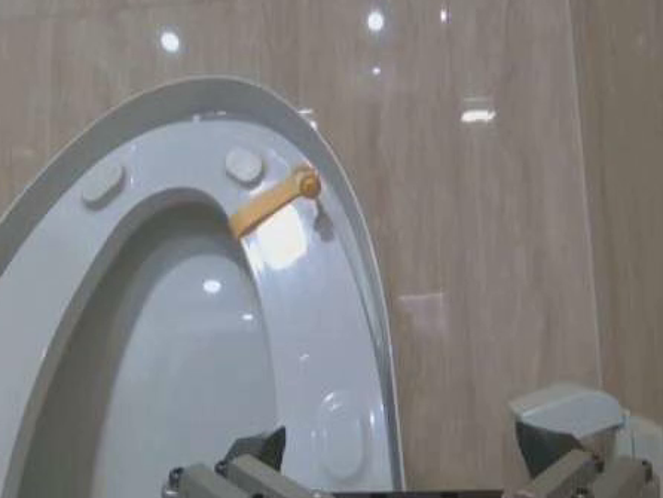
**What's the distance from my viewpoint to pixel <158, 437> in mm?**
421 mm

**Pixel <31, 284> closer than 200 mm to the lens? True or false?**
False

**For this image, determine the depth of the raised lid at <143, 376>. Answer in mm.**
437 mm

